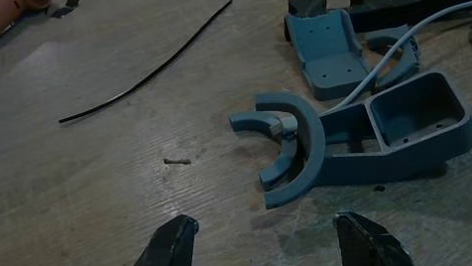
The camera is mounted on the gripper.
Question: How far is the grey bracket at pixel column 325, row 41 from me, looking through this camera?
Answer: around 0.29 m

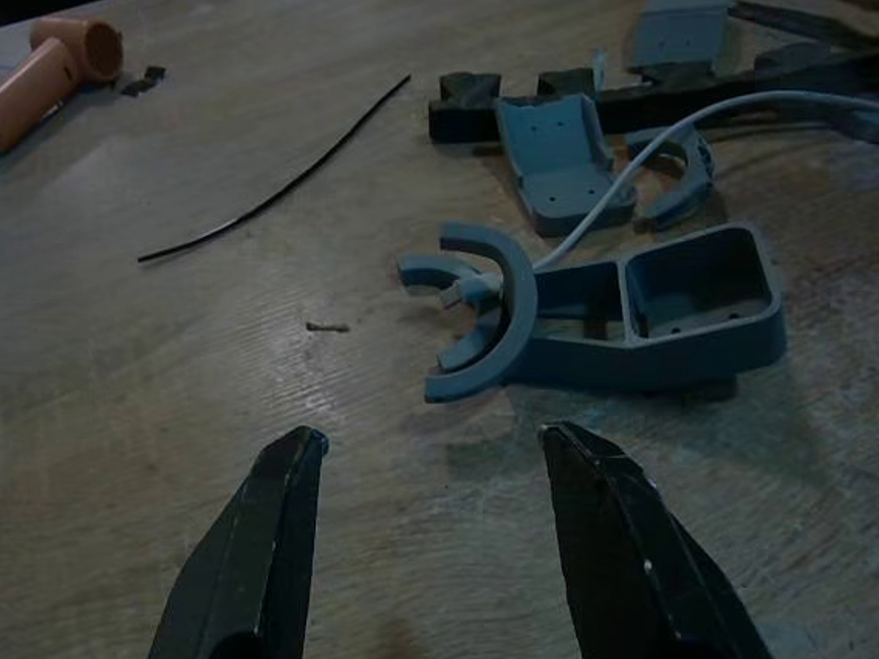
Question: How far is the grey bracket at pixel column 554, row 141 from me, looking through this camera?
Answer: around 0.28 m

